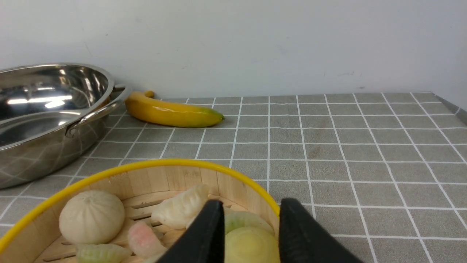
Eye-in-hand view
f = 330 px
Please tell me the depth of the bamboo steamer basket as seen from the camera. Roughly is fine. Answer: Its depth is about 11 inches.
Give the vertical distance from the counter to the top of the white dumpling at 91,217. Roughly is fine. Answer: It reaches 2 inches.
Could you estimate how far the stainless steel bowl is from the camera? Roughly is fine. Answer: The depth is 22 inches.
